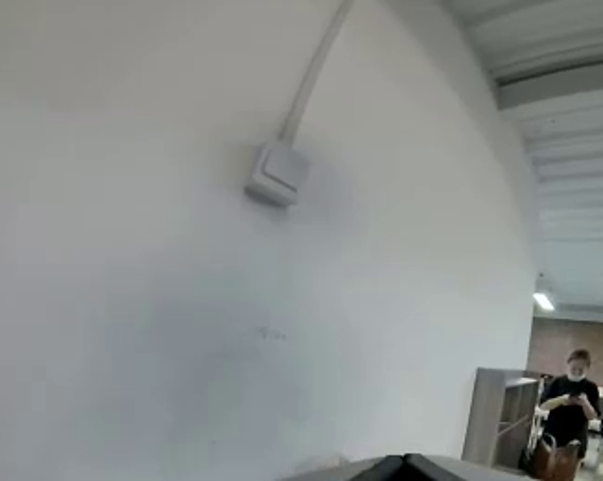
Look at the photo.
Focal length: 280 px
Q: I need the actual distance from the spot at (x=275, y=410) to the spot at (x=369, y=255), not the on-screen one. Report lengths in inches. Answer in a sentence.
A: distance from the spot at (x=275, y=410) to the spot at (x=369, y=255) is roughly 15.7 inches
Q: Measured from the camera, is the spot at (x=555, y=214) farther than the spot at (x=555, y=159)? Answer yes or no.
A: Yes.
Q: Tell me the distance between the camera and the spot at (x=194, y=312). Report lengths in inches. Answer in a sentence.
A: The spot at (x=194, y=312) is at a depth of 17.2 inches.
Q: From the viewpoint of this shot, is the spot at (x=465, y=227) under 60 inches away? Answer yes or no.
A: Yes.
